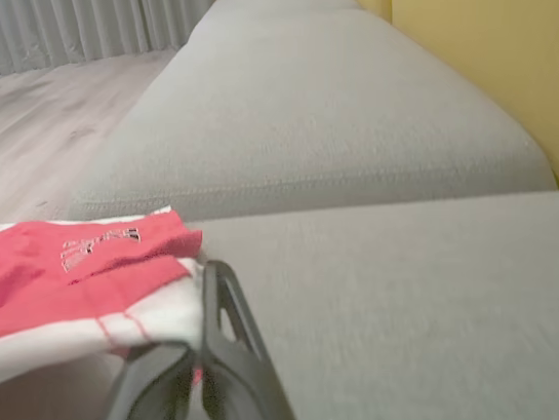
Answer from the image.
Q: If I'm looking through this camera, how far away is the surface at (x=311, y=33)? I need it in cm. Answer in a sentence.
A: The depth is 108.7cm.
Q: If I'm looking through this camera, how far away is the surface at (x=321, y=71)? I need it in cm. Answer in a sentence.
A: The depth is 79.4cm.
Q: If I'm looking through this camera, how far away is the surface at (x=91, y=56)? I need it in cm. Answer in a sentence.
A: The depth is 355.4cm.
